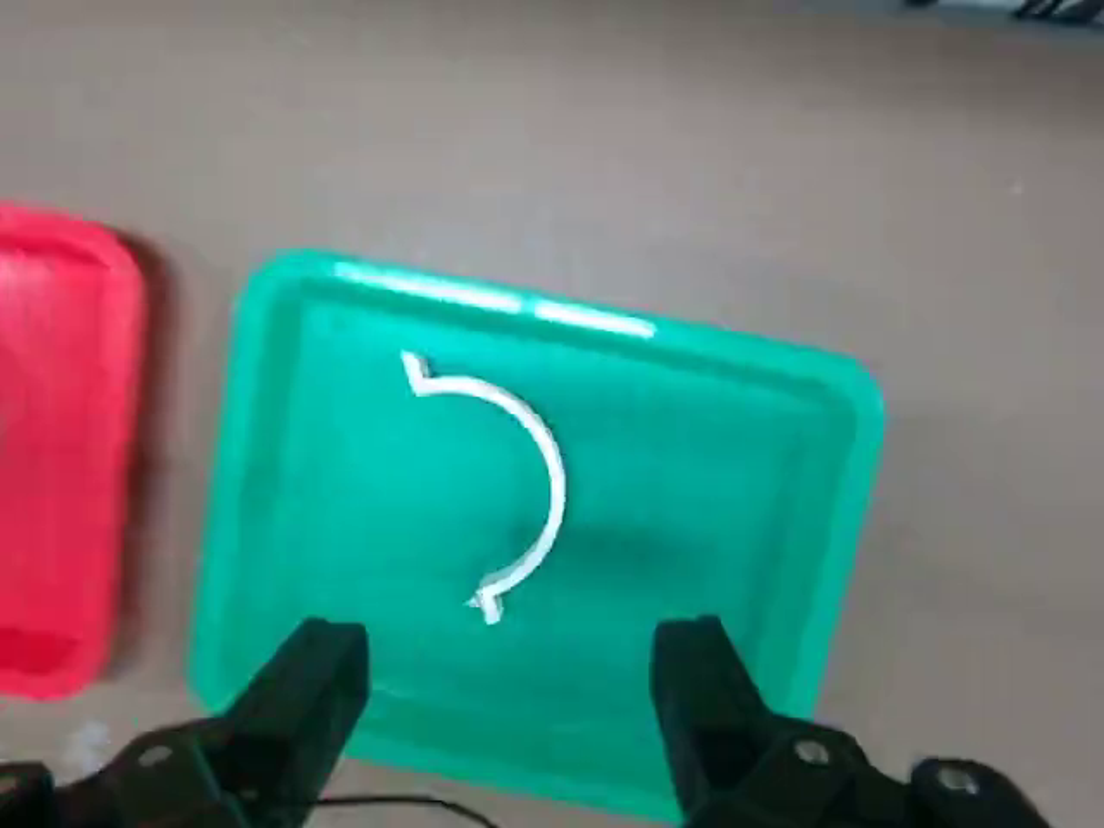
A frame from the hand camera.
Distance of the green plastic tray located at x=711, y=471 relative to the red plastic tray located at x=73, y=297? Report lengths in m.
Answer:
~0.364 m
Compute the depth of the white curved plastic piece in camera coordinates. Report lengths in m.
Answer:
~0.359 m
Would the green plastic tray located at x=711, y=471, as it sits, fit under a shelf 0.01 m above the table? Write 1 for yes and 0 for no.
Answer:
0
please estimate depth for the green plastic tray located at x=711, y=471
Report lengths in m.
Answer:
~0.363 m
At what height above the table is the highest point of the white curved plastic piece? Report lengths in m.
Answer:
~0.017 m
